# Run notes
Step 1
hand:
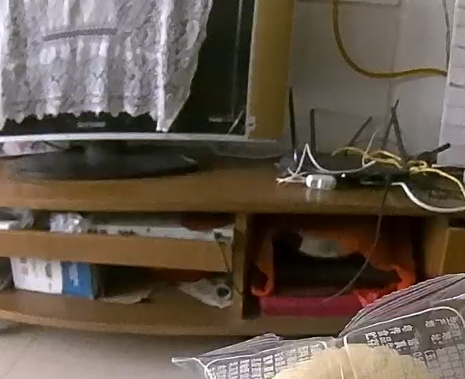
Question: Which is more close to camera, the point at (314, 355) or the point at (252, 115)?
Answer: point at (314, 355)

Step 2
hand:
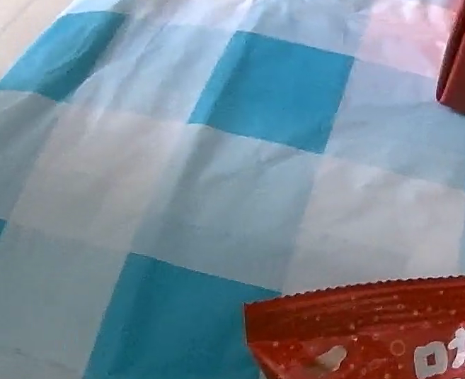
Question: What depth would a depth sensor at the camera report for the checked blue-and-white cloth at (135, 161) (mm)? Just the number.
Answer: 201

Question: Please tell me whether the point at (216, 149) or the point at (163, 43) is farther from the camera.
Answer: point at (163, 43)

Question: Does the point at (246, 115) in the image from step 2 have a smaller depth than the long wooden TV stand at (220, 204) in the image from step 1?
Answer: yes

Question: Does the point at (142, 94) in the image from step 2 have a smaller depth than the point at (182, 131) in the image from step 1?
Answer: yes

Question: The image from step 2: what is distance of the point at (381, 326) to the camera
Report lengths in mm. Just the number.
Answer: 132

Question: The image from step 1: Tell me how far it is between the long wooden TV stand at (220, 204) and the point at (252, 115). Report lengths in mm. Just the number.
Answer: 250

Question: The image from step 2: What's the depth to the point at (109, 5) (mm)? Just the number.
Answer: 254

